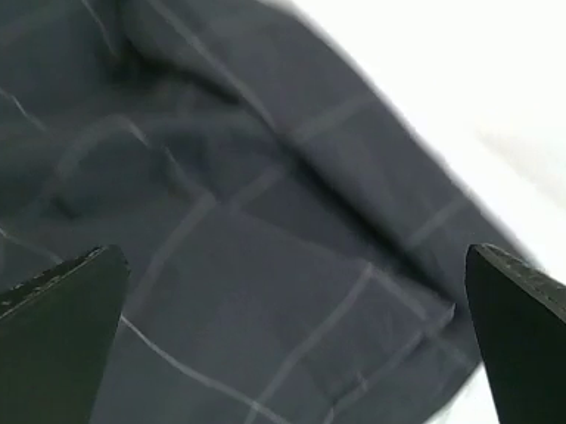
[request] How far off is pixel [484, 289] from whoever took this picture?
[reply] 129mm.
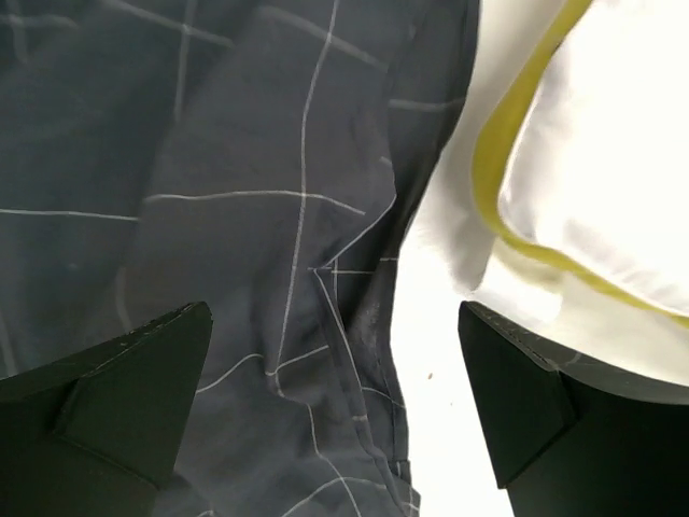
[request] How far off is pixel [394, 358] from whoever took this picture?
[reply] 267mm.
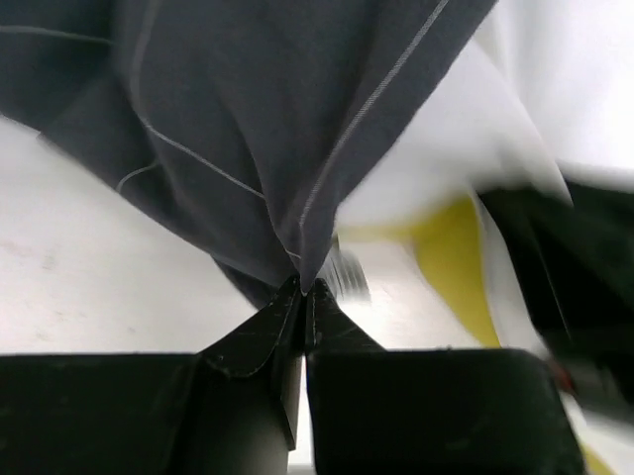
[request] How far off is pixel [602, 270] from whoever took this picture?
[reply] 122mm.
